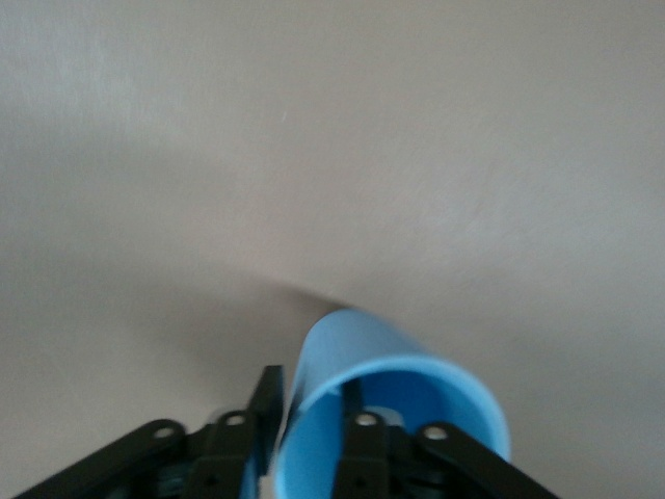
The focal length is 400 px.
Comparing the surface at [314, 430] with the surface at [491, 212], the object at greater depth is the surface at [491, 212].
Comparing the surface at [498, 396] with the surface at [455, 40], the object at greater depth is the surface at [498, 396].
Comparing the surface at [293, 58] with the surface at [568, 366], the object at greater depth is the surface at [568, 366].
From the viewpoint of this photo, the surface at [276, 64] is 20 cm away.
